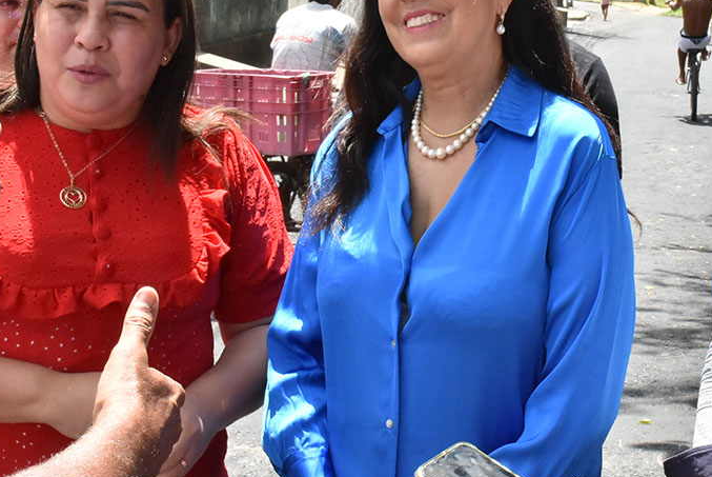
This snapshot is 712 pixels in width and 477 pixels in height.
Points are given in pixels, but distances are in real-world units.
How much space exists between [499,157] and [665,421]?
10.2 feet

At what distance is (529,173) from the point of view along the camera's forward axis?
7.52 feet

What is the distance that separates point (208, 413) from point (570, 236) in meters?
0.77

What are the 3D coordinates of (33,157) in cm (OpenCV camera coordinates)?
(-64, -16, 238)

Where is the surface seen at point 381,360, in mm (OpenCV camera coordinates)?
(49, 236, 2301)

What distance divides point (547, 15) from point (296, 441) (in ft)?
3.47

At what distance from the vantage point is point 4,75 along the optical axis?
2.71 m

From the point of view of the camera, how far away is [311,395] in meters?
2.44

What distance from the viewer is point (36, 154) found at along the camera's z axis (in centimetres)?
238

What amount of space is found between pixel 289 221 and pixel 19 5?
474 centimetres

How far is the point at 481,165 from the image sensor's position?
7.70ft

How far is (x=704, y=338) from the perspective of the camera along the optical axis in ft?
20.3

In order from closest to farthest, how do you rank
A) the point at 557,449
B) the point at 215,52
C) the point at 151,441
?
1. the point at 151,441
2. the point at 557,449
3. the point at 215,52

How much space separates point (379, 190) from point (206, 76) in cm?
551

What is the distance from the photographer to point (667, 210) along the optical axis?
369 inches

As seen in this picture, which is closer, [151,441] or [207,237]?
[151,441]

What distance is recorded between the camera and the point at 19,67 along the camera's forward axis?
2486mm

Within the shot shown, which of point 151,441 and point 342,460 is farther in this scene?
point 342,460

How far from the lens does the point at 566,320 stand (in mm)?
2197

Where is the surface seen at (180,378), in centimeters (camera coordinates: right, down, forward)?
(-35, 27, 236)

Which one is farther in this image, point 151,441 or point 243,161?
point 243,161

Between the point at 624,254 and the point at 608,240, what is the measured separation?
63mm

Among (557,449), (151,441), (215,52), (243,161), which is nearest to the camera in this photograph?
(151,441)
